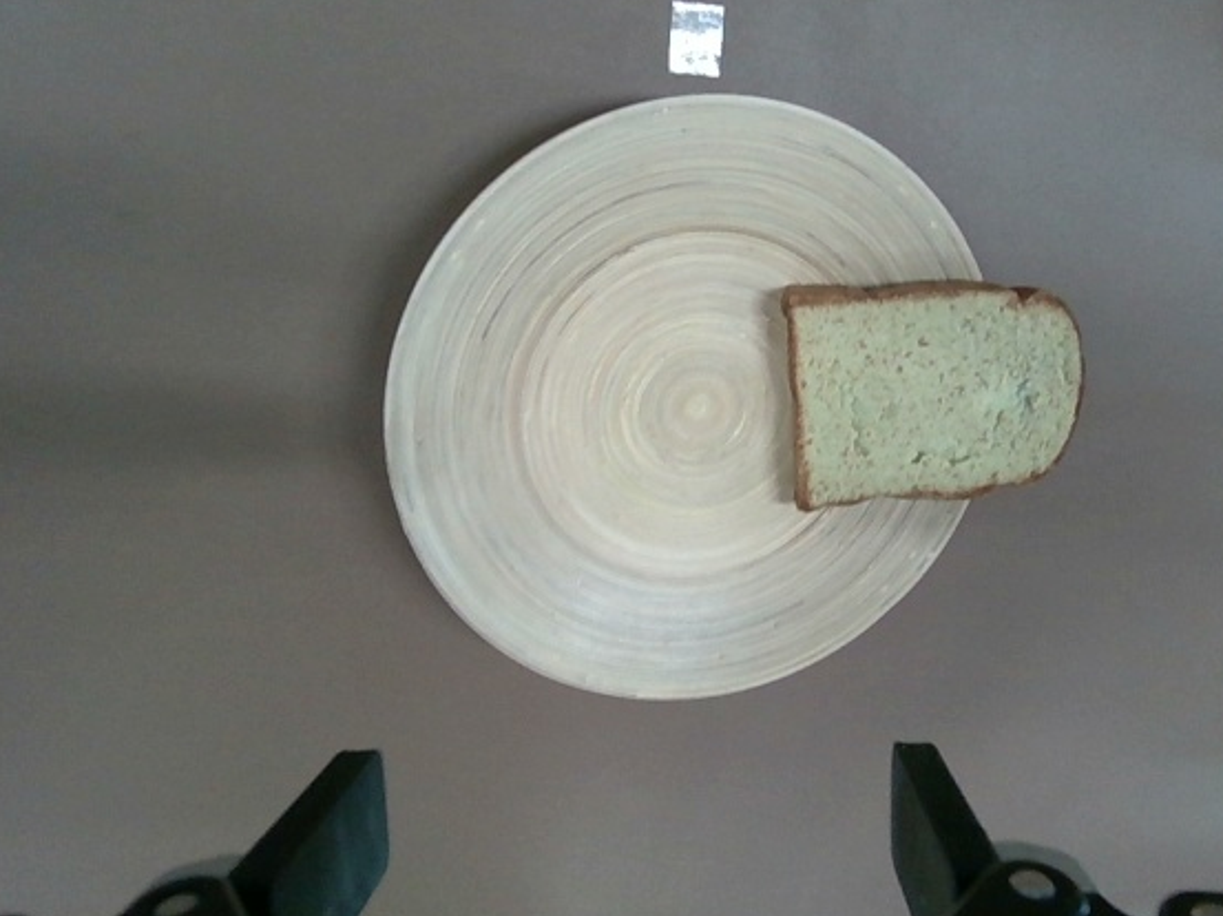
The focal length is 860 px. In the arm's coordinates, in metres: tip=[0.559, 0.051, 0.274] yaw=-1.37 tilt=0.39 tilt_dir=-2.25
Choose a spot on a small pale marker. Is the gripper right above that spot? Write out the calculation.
Small pale marker: pixel (695, 38)
Spot straight below the gripper: (531, 372)
Gap right in the image ≈ 0.086 m
Gap up in the image ≈ 0.143 m
Image right, in the arm's axes = (cos(yaw), sin(yaw)) = (cos(-1.37), sin(-1.37)) = (0.199, -0.980)
Image up, in the arm's axes = (-sin(yaw), cos(yaw)) = (0.980, 0.199)
Move = gap right * image right + gap up * image up = 0.086 * (0.199, -0.980) + 0.143 * (0.980, 0.199) = (0.157, -0.056) m
Goal = tip + move = (0.559, 0.051) + (0.157, -0.056) = (0.716, -0.005) m
Distance to move = sqrt(0.157^2 + (-0.056)^2) = 0.167 m
Lined up (within 0.02 m)? 0.167 >= 0.02, so no
